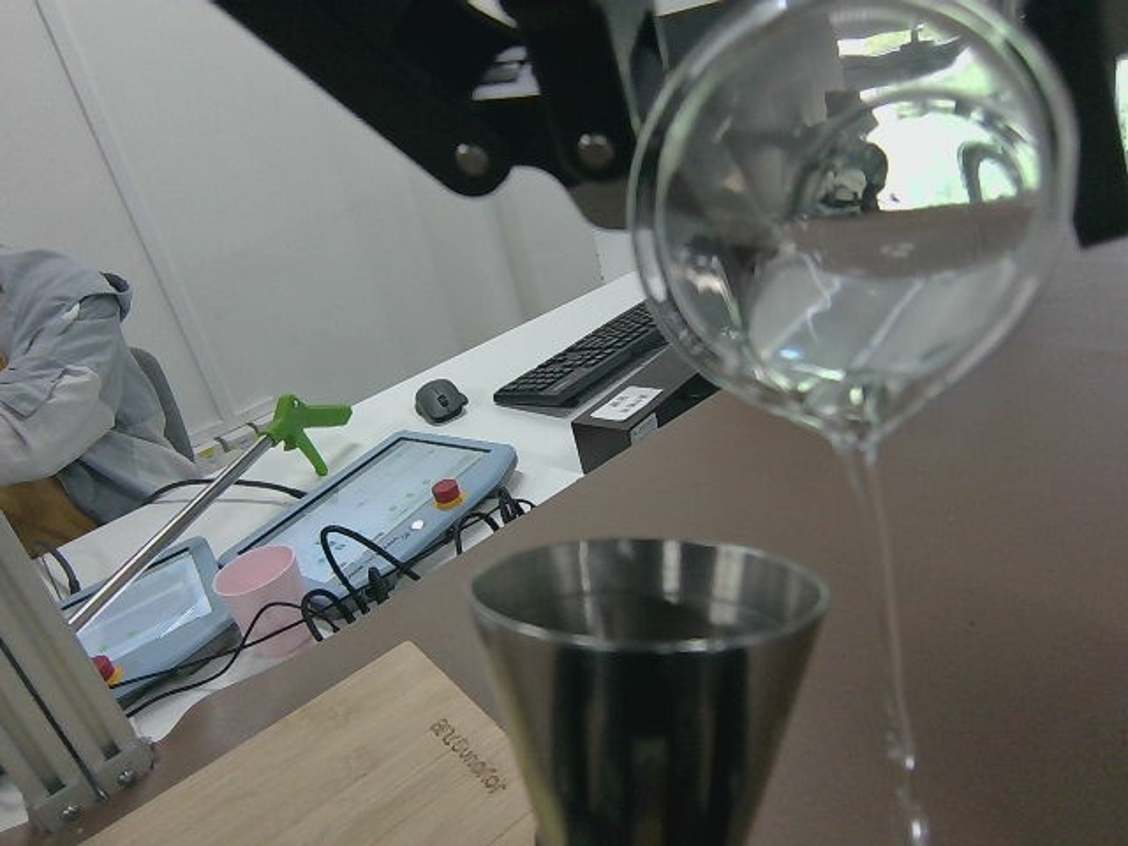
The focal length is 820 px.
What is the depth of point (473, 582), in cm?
10.8
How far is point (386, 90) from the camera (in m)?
0.14
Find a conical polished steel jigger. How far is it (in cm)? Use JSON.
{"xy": [647, 660], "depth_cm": 9.0}
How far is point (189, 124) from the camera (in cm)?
220.5
